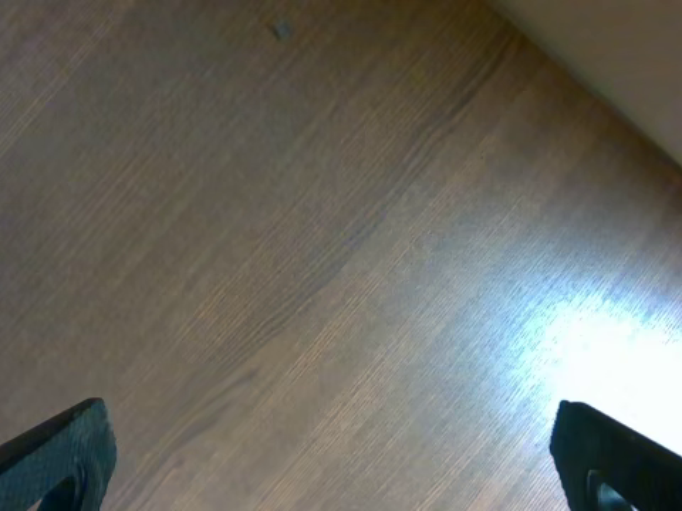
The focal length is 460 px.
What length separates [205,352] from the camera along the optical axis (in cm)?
38.4

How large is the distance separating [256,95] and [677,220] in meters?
0.391

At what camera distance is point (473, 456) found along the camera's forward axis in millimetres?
401

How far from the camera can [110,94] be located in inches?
14.91

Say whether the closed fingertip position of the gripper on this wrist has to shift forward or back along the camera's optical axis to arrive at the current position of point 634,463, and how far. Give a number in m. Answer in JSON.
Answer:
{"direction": "back", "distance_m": 0.024}

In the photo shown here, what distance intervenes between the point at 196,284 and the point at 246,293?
42 mm

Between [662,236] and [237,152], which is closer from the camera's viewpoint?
[237,152]

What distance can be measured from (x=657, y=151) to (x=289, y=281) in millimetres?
350

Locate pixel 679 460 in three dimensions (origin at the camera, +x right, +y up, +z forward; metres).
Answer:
(0.050, -0.031, 0.068)

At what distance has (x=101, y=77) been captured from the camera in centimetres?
37.8

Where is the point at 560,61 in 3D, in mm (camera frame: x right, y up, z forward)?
(195, 172, 407)

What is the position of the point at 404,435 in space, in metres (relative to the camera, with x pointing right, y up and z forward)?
(0.054, -0.154, 0.396)

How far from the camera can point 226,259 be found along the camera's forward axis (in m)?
0.386

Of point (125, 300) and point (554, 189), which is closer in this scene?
point (125, 300)

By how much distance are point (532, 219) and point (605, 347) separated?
0.133 m

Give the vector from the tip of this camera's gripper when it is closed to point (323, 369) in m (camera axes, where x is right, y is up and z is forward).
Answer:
(-0.014, -0.062, 0.296)

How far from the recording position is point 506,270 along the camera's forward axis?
404mm

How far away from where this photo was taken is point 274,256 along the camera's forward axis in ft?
1.275

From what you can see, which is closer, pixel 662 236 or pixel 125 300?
pixel 125 300

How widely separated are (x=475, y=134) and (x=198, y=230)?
0.252 metres

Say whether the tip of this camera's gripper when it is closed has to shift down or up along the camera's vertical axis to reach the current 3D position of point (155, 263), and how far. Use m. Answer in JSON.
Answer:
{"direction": "up", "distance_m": 0.028}

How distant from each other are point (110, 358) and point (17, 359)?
0.074m

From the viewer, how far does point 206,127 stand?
0.385 metres

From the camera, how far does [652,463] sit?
0.224 feet

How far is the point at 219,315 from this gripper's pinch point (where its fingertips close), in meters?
0.307
